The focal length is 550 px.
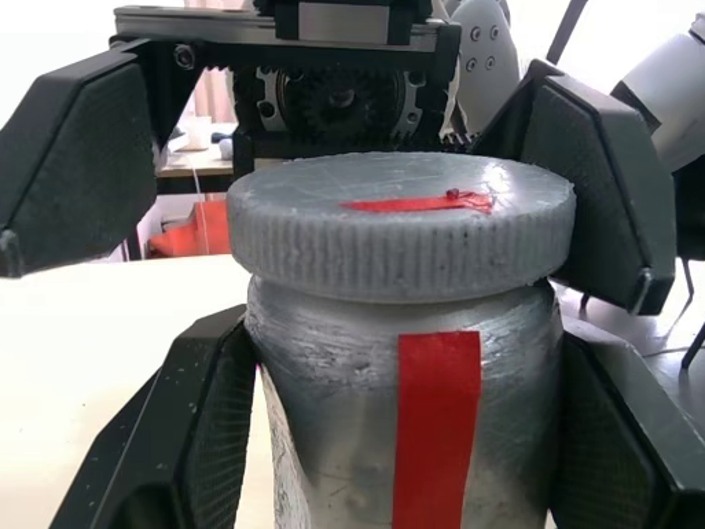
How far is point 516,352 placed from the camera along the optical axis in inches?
2.70

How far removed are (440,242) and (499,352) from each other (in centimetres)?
1.7

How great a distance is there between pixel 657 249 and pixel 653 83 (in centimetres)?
25.4

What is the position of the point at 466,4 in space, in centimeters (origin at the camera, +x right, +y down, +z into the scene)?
(4.9, -11.2, 23.8)

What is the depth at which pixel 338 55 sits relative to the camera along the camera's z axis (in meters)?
0.126

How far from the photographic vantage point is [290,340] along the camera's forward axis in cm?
7.2

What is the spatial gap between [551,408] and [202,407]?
0.156 feet

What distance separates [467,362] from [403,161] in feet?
0.138

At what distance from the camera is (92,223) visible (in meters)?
0.081

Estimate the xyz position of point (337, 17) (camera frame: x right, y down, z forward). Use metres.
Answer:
(-0.003, -0.055, 0.122)

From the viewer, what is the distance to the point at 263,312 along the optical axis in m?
0.077

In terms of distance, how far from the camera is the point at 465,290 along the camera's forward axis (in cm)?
6.2

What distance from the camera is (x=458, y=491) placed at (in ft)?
0.232

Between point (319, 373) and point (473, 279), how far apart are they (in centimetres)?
2.3

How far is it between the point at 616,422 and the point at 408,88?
96mm

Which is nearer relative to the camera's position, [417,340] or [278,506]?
[417,340]

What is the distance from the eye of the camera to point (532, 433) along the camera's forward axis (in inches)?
2.88

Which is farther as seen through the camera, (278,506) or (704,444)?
(278,506)

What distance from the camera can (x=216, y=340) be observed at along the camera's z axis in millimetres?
81

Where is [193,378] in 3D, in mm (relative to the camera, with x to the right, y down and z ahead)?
(-21, 15, 73)
